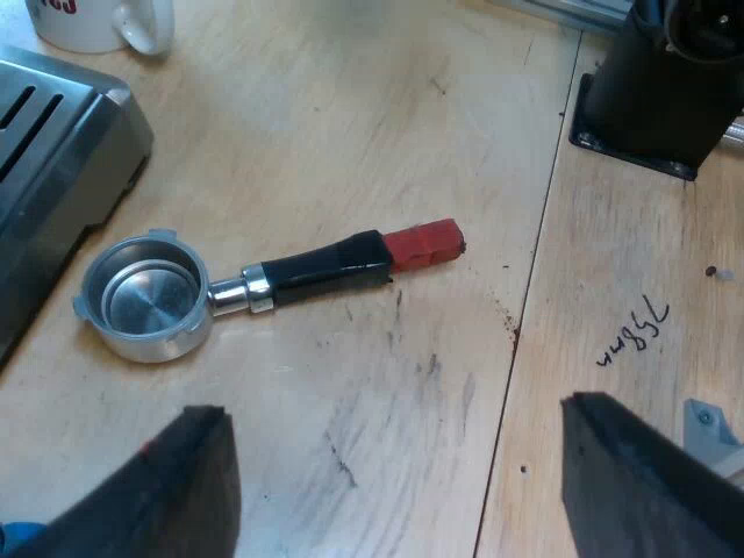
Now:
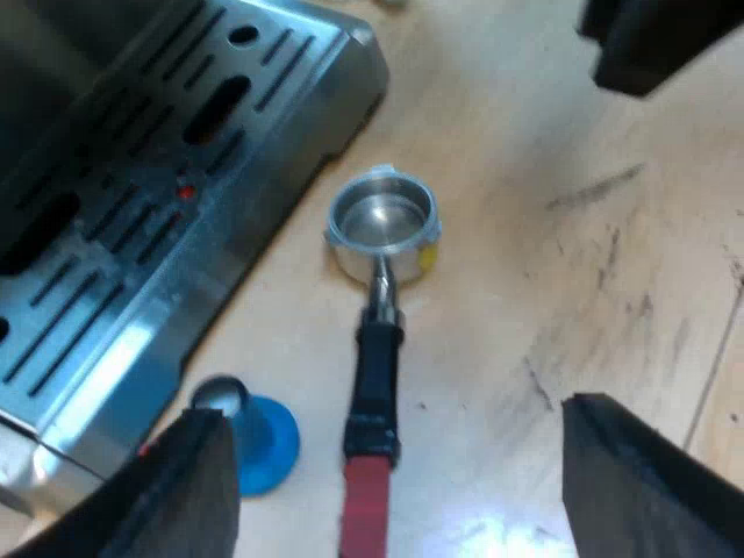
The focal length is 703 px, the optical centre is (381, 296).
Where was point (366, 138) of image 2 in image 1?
[132, 204]
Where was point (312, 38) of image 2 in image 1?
[59, 98]
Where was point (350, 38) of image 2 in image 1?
[103, 98]
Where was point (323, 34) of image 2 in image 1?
[72, 93]
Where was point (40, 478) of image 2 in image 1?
out of view
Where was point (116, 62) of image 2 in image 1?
out of view
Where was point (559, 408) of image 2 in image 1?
[363, 482]
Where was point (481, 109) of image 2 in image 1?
[257, 171]
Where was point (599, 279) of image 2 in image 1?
[387, 342]
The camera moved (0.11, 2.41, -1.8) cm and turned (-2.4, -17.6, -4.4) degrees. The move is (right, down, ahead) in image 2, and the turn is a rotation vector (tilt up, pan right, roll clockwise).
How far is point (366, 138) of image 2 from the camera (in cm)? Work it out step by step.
Same point in image 1: (132, 204)
Lens distortion: small
With the camera's turn undone = (132, 204) rotated by (2.4, 17.6, 4.4) degrees = (365, 170)
Shift in y = 170 - 138 = 32 px
Pixels from centre = 170 - 296 = -126 px
Depth = (focal length × move down - pixels from centre × move ahead) / shift = (703 × 2.41 - (-126) × (-1.8)) / 32 = (1694.23 - 226.8) / 32 = 1467.43 / 32 = 45.9 cm
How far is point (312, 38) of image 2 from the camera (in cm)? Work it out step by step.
Same point in image 1: (59, 98)
Lens distortion: small
With the camera's turn undone = (59, 98) rotated by (2.4, 17.6, 4.4) degrees = (308, 69)
Shift in y = 69 - 38 = 31 px
Pixels from centre = 69 - 296 = -227 px
Depth = (focal length × move down - pixels from centre × move ahead) / shift = (703 × 2.41 - (-227) × (-1.8)) / 31 = (1694.23 - 408.6) / 31 = 1285.63 / 31 = 41.5 cm
